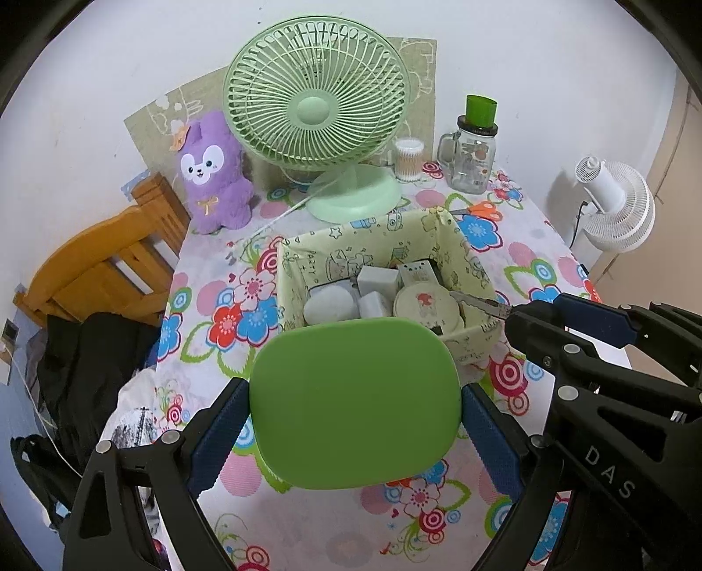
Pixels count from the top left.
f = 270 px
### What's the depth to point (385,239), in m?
Around 0.296 m.

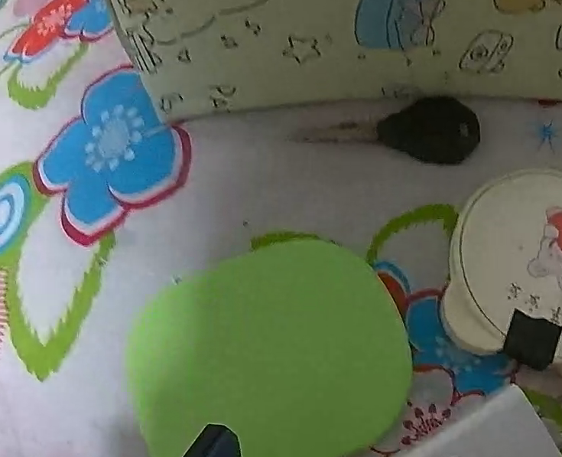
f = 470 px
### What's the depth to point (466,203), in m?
Around 0.159 m.

